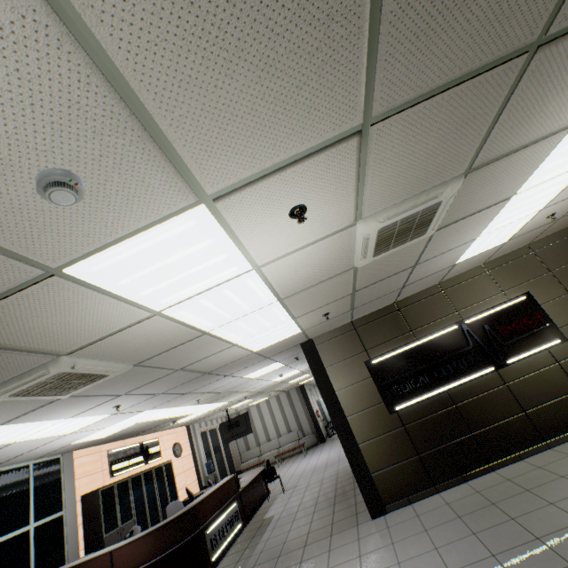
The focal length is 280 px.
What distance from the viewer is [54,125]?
3.44 feet

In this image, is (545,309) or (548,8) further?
(545,309)

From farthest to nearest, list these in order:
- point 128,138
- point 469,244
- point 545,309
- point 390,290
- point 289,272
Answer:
1. point 545,309
2. point 390,290
3. point 469,244
4. point 289,272
5. point 128,138

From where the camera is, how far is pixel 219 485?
6.88m

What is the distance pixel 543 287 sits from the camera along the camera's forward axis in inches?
223

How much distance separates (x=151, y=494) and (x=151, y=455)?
1.55m

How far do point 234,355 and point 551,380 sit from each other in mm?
5703

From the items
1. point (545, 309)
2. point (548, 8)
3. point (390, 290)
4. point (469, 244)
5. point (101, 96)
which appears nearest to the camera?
point (101, 96)

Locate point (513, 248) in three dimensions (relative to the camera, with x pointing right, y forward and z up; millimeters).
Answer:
(4733, 5859, 723)

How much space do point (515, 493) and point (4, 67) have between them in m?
6.24

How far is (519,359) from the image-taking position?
5.27m

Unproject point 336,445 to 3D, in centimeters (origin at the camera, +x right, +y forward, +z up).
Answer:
(251, 1348, -764)

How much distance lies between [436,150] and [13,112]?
7.54 ft

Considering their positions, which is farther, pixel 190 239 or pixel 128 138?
pixel 190 239

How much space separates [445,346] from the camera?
18.4 feet

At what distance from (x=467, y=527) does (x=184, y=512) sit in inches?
190

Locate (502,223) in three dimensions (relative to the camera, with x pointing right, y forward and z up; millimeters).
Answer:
(3144, 4082, 874)

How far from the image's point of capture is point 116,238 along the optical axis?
5.37 feet

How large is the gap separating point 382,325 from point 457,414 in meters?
2.04

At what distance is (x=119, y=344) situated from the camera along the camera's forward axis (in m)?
2.89

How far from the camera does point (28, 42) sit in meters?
0.84

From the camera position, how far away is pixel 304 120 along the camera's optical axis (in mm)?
1419

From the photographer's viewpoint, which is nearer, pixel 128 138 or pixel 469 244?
pixel 128 138
